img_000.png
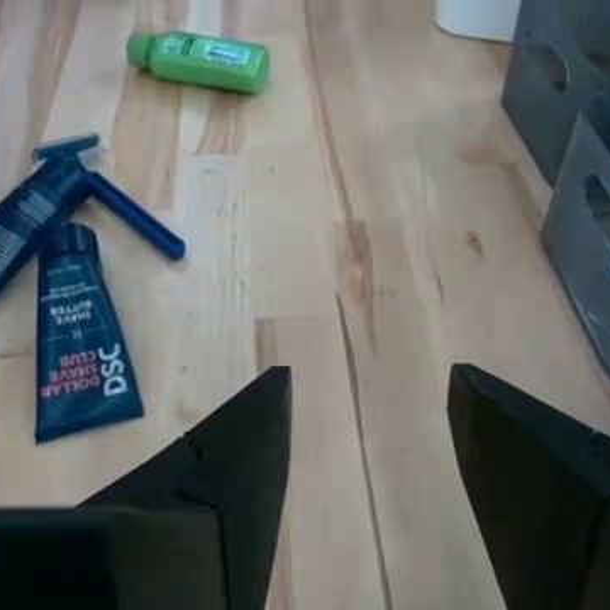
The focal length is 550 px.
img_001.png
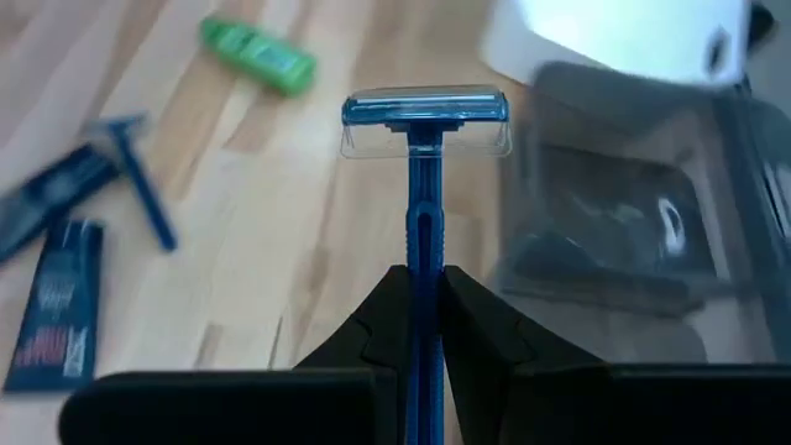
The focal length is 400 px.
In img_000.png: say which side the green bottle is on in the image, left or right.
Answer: left
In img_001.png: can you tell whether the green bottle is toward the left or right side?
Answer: left
